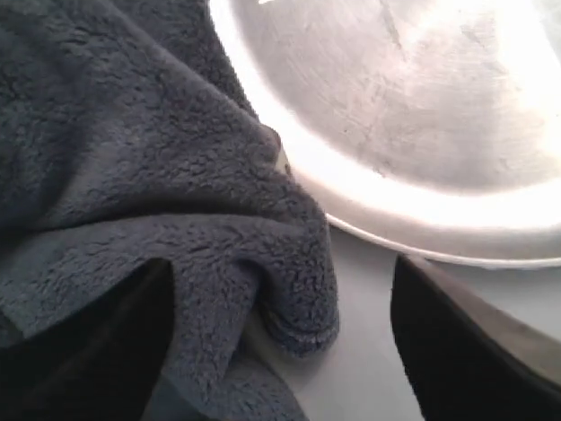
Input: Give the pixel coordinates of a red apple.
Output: red apple not found
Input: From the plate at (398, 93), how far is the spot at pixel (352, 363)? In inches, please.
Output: 4.3 inches
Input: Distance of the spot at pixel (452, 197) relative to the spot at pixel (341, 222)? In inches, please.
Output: 1.7 inches
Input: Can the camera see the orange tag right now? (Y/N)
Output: N
